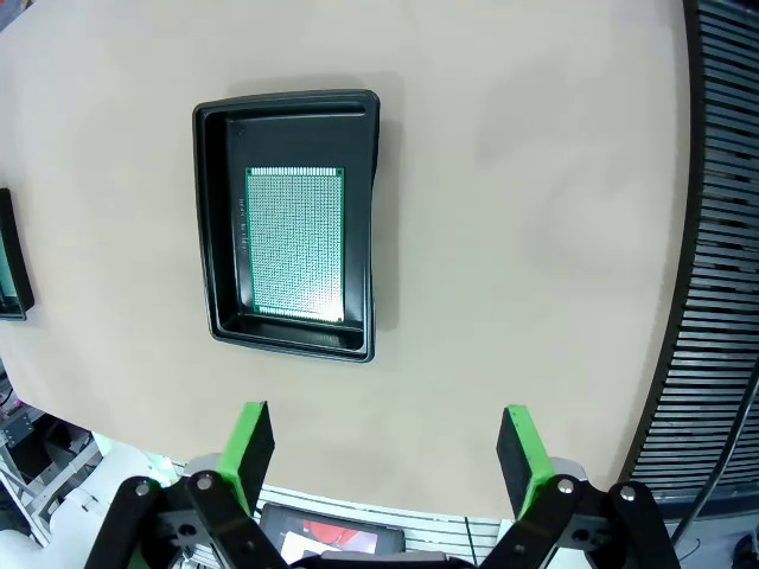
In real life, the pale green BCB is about 0.121m long.
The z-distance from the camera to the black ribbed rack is 0.220m.
